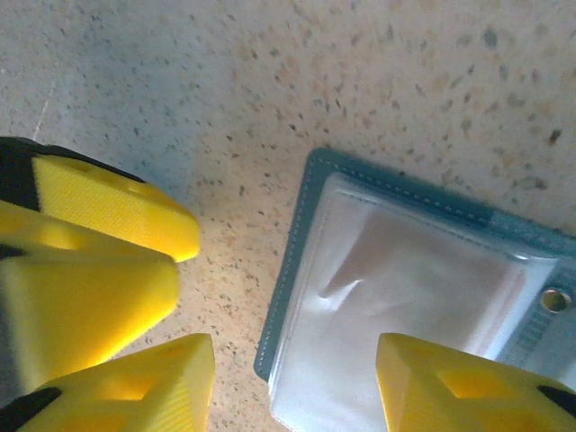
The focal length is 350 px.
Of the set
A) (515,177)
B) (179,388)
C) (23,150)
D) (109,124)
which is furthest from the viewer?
(109,124)

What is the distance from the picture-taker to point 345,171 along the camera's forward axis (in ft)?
0.385

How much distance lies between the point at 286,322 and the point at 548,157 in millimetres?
94

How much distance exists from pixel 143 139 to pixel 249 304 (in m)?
0.097

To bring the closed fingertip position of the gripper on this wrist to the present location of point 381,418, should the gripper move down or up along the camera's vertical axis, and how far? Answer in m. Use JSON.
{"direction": "down", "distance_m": 0.028}

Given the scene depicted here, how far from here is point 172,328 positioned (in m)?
0.197

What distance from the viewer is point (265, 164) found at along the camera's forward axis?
13.6 centimetres

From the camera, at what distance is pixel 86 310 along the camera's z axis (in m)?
0.078

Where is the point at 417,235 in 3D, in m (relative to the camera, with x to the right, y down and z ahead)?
(0.033, 0.004, 0.092)

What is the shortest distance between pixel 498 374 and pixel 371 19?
3.83 inches

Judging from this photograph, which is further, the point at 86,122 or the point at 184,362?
the point at 86,122

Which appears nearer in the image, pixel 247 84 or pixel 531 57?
pixel 531 57

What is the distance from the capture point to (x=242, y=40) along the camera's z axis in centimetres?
13.0

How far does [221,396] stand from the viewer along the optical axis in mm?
185

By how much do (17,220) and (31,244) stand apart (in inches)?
0.53

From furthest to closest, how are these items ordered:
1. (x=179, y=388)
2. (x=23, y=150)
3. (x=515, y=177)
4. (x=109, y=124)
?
1. (x=109, y=124)
2. (x=23, y=150)
3. (x=515, y=177)
4. (x=179, y=388)

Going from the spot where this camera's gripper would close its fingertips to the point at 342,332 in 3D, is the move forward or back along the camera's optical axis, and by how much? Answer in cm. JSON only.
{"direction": "forward", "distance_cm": 1.8}

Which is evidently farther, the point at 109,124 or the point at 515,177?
the point at 109,124

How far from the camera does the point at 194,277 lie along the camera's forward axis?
176mm

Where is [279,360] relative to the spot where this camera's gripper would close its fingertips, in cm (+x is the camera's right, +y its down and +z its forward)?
(-0.5, 1.8, 3.9)

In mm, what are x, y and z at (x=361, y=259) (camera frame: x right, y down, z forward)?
(21, 12, 101)

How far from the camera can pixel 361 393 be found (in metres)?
0.112

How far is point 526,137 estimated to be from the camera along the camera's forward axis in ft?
0.290

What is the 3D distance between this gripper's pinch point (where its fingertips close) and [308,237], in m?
0.040

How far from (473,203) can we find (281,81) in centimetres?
7.5

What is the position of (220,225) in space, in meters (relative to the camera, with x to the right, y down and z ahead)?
(-0.030, 0.003, 0.157)

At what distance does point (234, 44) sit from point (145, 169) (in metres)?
0.082
